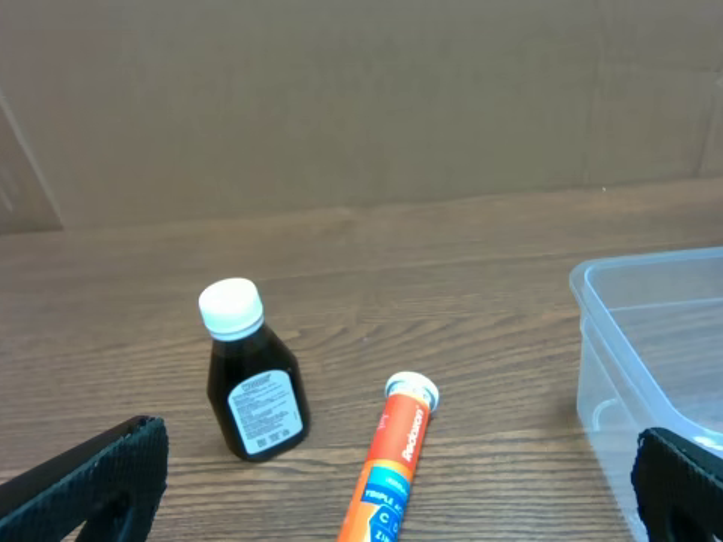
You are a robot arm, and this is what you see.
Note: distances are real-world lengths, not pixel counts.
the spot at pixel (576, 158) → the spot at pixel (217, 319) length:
48.6 centimetres
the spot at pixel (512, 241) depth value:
49.6 centimetres
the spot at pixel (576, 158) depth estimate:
57.2 centimetres
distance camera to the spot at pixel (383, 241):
52.6 centimetres
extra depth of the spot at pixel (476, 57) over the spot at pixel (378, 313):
10.5 centimetres
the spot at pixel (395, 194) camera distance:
60.9 centimetres
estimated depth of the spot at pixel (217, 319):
25.7 centimetres
